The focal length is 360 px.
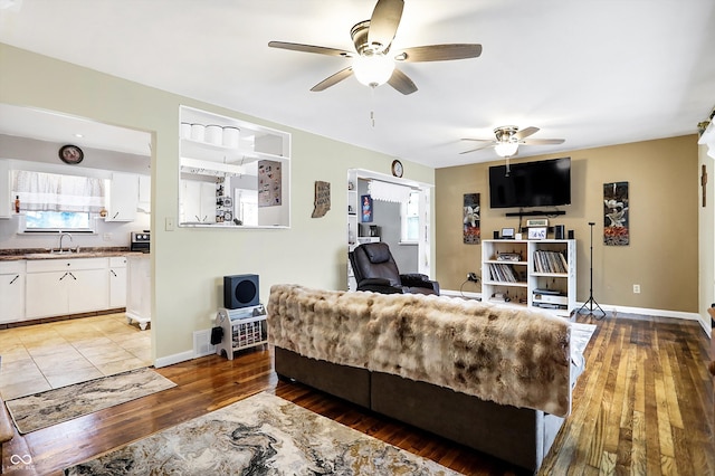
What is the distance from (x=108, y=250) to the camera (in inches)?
222

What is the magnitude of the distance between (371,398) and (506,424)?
796 mm

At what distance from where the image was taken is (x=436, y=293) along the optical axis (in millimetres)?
4543

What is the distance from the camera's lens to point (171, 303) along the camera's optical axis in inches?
127

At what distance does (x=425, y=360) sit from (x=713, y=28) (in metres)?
2.70

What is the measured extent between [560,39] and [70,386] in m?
4.25

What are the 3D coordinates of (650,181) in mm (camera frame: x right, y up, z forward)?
(3933, 757, 4895)

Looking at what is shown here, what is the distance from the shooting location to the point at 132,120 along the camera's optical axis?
9.92ft

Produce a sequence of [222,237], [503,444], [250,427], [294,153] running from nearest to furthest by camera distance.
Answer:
[503,444]
[250,427]
[222,237]
[294,153]

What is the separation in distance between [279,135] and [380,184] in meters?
2.00

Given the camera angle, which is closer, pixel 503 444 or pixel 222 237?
pixel 503 444

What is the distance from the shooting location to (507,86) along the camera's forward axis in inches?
124

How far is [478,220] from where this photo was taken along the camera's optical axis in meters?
6.37

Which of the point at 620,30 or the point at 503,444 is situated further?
the point at 620,30

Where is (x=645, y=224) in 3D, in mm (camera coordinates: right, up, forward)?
(3886, 189, 4930)

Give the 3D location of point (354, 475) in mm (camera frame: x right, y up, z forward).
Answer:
(-13, -1109, 1705)

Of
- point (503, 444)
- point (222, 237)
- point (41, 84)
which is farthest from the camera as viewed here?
point (222, 237)

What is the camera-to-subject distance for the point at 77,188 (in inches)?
209

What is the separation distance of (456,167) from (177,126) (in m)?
4.80

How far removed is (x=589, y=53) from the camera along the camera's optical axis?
257cm

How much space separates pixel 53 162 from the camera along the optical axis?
5055mm

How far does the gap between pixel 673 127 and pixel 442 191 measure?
3.30m

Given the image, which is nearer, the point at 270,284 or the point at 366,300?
the point at 366,300
